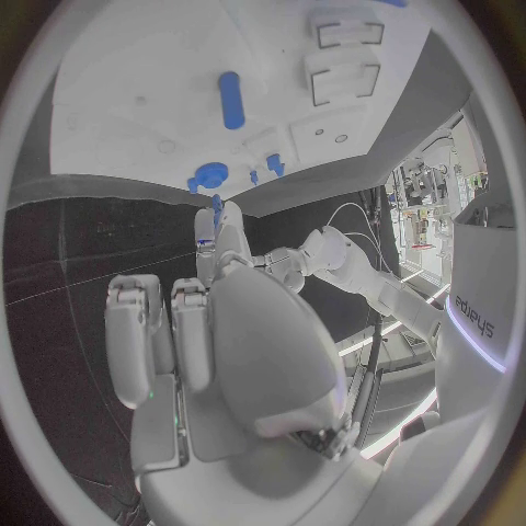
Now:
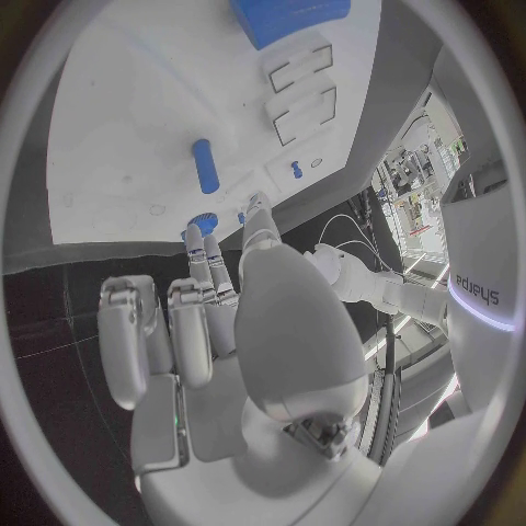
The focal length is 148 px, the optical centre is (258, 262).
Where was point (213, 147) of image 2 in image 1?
[242, 83]
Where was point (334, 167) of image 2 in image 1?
[357, 150]
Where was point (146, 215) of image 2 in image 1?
[154, 150]
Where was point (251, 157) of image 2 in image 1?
[278, 110]
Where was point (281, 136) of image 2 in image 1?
[315, 94]
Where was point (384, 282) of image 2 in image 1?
[383, 282]
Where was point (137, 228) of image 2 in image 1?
[142, 165]
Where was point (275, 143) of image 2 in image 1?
[306, 102]
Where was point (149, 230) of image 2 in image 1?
[155, 170]
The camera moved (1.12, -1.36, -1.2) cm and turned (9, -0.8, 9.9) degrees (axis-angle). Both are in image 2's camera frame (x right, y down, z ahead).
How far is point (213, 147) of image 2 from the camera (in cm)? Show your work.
Same point in image 1: (242, 83)
Lens distortion: too large to triangulate
Depth ≈ 12.5 cm
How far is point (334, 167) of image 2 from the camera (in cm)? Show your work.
Same point in image 1: (357, 150)
Lens distortion: too large to triangulate
Depth ≈ 27.5 cm
